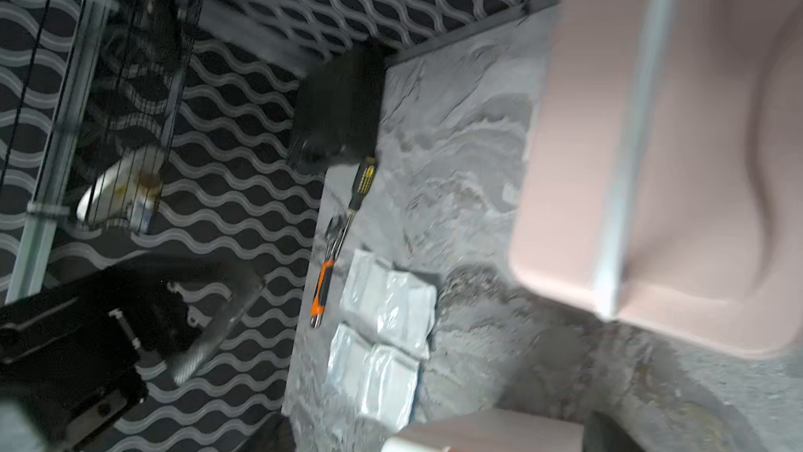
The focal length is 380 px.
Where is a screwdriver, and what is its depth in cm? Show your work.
Position in the image: (367, 169)
Edges: (310, 323), (372, 156)
Size in pixels = √((372 - 310)² + (323 - 156)²) = 178 px
Actual size ≈ 30.7 cm
Depth = focal length · actual size / size in pixels = 380 · 30.7 / 178 = 65.5 cm
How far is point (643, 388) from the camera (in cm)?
32.0
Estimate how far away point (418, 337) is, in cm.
49.7
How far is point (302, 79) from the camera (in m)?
0.788
